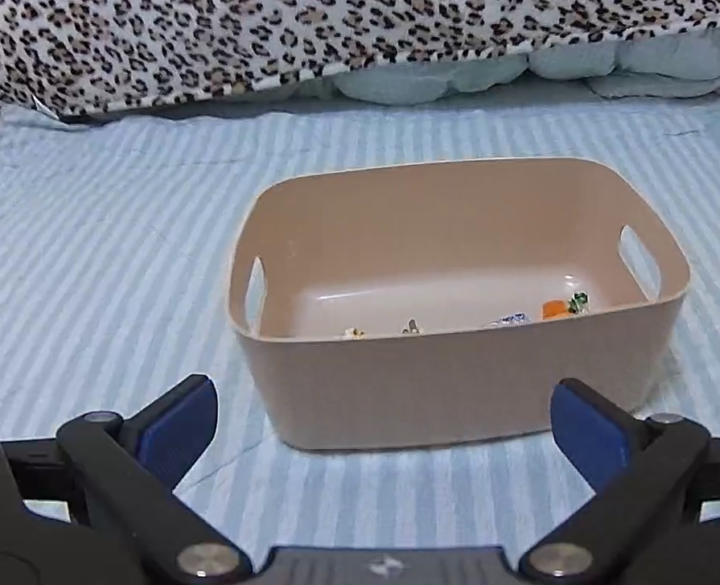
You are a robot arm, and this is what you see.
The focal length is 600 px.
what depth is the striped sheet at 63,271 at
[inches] Maybe 22.6 in.
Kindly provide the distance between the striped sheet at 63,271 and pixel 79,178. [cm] Just about 22.6 cm.
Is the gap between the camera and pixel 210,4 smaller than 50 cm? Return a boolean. False
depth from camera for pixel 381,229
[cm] Roughly 51.4 cm.
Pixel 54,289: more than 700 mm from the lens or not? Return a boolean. False
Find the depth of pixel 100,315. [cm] The camera is 52.0 cm from pixel 100,315.
